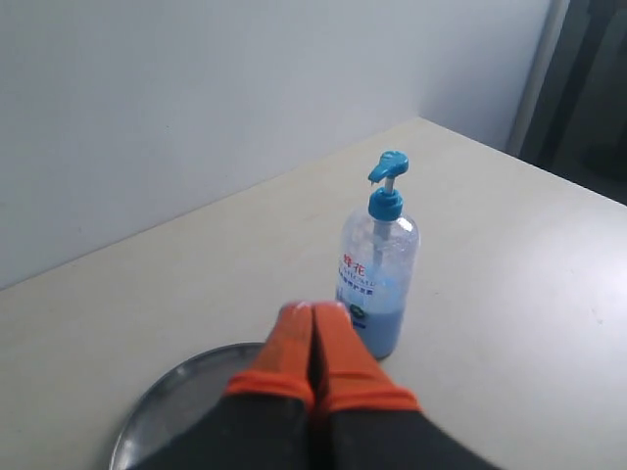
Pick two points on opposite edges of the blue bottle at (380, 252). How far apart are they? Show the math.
Physical size ~ 7.8 cm
Endpoints: (341, 244), (414, 260)
Size in pixels = sqrt((414 - 341)**2 + (260 - 244)**2) = 75 px
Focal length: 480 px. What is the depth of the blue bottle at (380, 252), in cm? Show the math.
Depth = focal length * physical size / size in pixels = 480 * 7.8 / 75 = 49.9 cm
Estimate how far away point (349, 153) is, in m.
0.992
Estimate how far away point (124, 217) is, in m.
0.740
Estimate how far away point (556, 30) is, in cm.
127.7
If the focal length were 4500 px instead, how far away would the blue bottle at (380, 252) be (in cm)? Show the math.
Depth = focal length * physical size / size in pixels = 4500 * 7.8 / 75 = 468.0 cm
